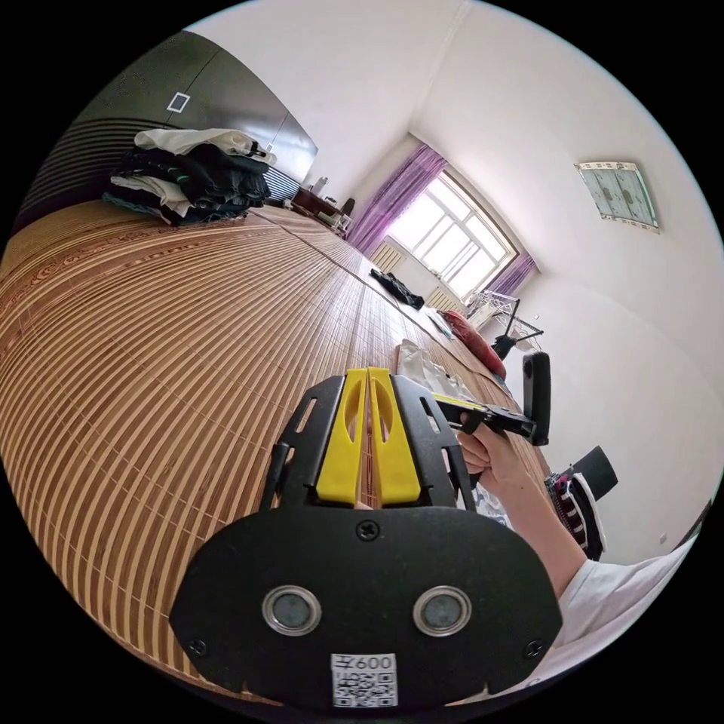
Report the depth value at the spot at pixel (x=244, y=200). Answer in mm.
I'd estimate 467 mm.
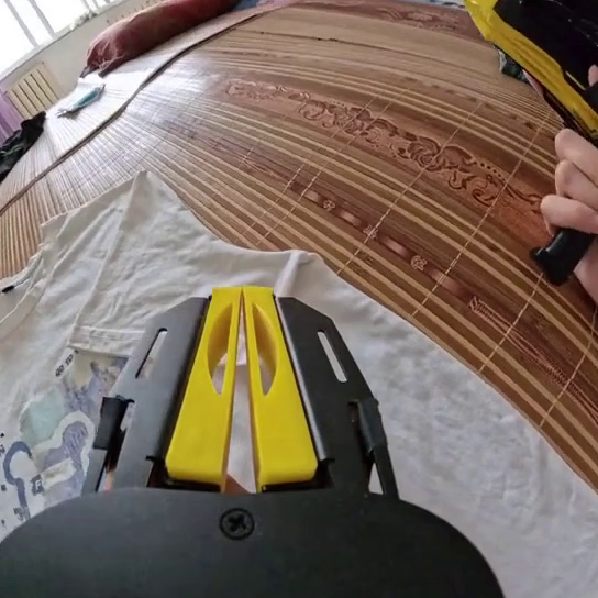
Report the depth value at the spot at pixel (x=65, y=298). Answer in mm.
I'd estimate 303 mm.
